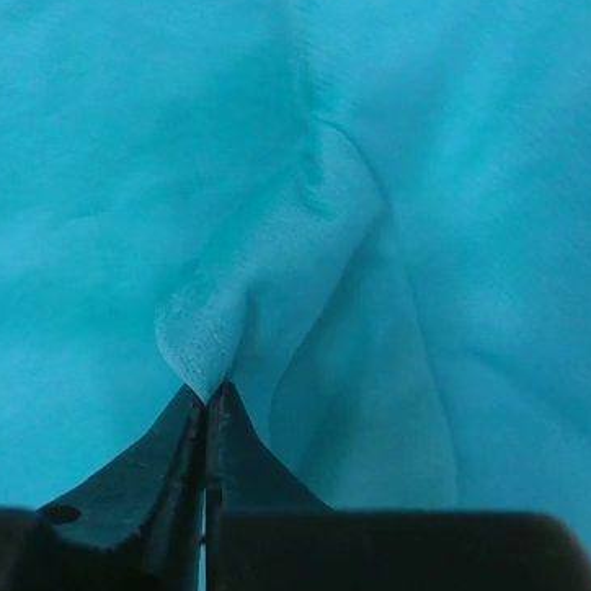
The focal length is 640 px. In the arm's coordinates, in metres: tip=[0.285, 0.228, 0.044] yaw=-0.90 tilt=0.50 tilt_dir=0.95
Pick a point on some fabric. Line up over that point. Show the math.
Fabric: at (402, 178)
Going straight down, the gripper lands at: (227, 346)
Gap right in the image ≈ 0.041 m
Gap up in the image ≈ 0.047 m
Image right, in the arm's axes = (cos(yaw), sin(yaw)) = (cos(-0.90), sin(-0.90)) = (0.622, -0.783)
Image up, in the arm's axes = (-sin(yaw), cos(yaw)) = (0.783, 0.622)
Move = gap right × image right + gap up × image up = 0.041 × (0.622, -0.783) + 0.047 × (0.783, 0.622) = (0.062, -0.003) m
Target = tip + move = (0.285, 0.228) + (0.062, -0.003) = (0.347, 0.225) m
Length of the move = √(0.062² + (-0.003)²) = 0.062 m
Lined up to begin with (within 0.02 m)? 0.062 ≥ 0.02, so no
